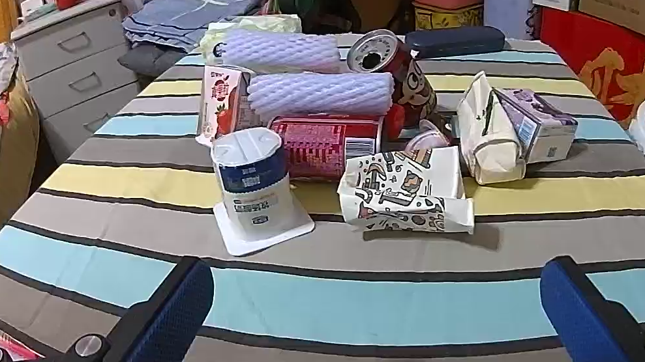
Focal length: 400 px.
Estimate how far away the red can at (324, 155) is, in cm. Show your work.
Physical size ≈ 4.6 cm
Edges: (324, 180), (326, 115)
Size in the image = √((326 - 324)² + (180 - 115)²) = 65 px
Depth = focal length · physical size / size in the image = 400 · 4.6 / 65 = 28.3 cm
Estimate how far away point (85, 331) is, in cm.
17.1
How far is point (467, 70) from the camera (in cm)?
48.4
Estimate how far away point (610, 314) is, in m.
0.073
